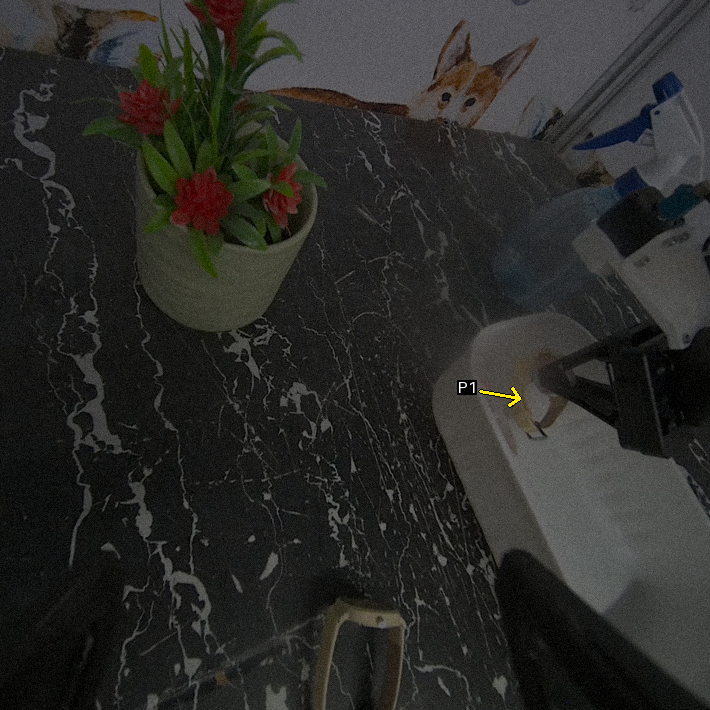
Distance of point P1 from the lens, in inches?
Approximately 13.6 in
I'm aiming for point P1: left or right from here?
Right
